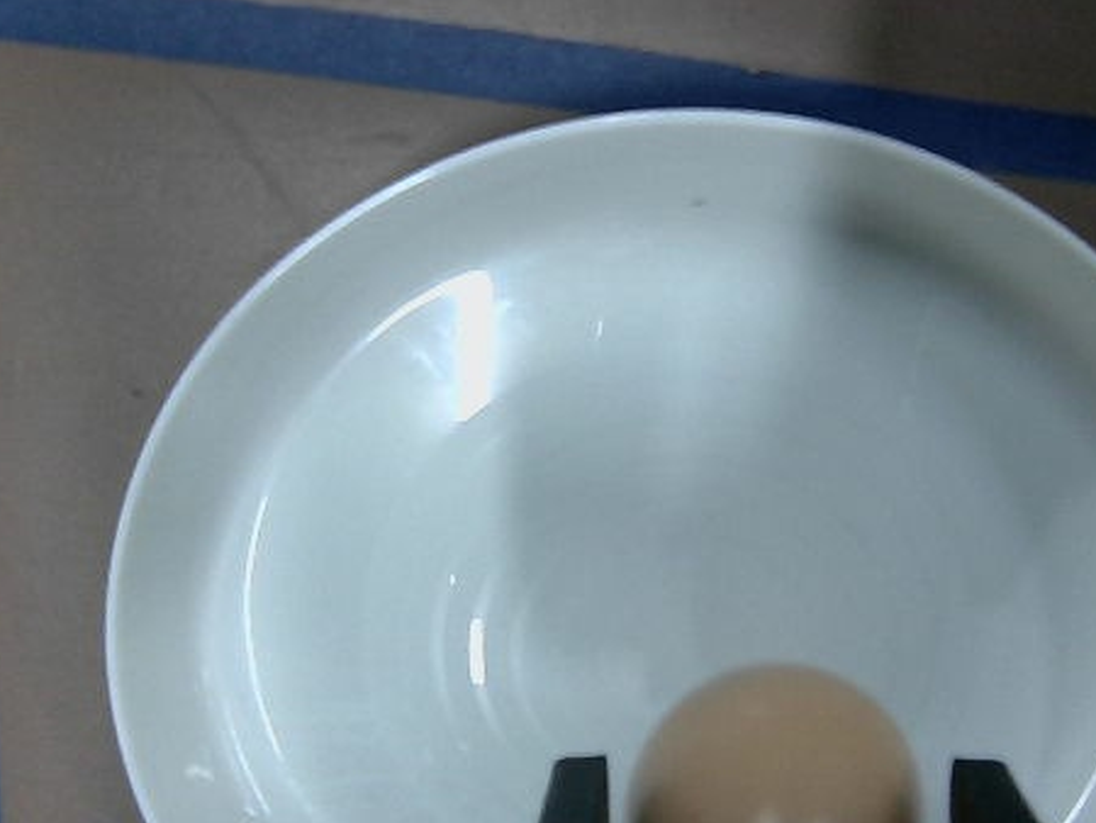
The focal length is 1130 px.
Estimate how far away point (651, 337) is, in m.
0.176
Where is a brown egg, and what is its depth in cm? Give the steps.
Position in the image: (773, 792)
Edges: (632, 816), (916, 816)
Span in pixels = 916 - 632 = 284 px
Real span ≈ 3.6 cm
Distance = focal length * real span / span in pixels = 1130 * 3.6 / 284 = 14.3 cm
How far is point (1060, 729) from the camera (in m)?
0.198
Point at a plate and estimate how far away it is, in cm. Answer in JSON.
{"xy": [632, 407], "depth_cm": 18.0}
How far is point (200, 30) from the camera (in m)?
0.167
